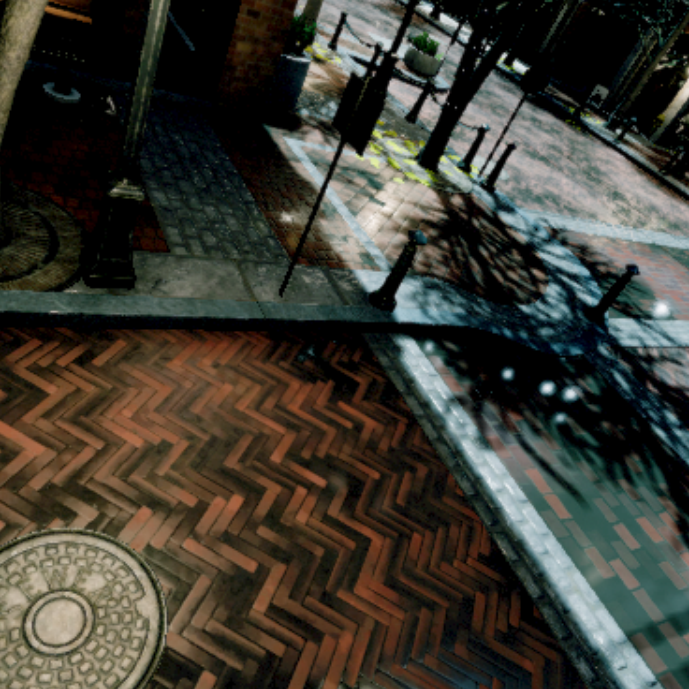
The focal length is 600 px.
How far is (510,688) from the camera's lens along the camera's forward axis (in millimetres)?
3662

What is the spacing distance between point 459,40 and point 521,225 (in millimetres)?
18752

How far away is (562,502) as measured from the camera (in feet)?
17.0

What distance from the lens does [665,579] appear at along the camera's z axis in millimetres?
4958

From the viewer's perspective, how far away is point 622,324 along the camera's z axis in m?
8.72

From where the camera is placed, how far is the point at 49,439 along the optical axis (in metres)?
3.64

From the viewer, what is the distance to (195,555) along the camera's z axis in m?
3.47

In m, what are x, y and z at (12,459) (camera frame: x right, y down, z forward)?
(-1.98, 0.68, 3.44)

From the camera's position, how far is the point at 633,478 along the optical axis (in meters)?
5.88

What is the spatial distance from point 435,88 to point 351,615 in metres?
15.1

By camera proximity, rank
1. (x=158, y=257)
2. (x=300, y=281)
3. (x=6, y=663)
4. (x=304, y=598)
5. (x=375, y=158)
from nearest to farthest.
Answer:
(x=6, y=663) → (x=304, y=598) → (x=158, y=257) → (x=300, y=281) → (x=375, y=158)

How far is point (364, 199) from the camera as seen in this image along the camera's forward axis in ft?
27.0

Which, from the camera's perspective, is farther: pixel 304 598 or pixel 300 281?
pixel 300 281

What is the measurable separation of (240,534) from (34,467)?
1297 mm

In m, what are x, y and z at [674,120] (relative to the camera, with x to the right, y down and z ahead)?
(12.16, -8.31, 22.94)

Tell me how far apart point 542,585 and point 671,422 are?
143 inches

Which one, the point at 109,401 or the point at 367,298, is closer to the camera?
the point at 109,401

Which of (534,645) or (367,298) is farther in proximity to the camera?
(367,298)

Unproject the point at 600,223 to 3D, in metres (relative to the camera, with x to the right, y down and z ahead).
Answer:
(5.09, -2.44, 12.35)

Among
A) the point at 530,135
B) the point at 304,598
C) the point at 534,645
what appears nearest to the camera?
the point at 304,598

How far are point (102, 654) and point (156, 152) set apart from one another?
555cm

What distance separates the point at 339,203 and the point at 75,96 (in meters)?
3.46

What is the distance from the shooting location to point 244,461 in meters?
4.14
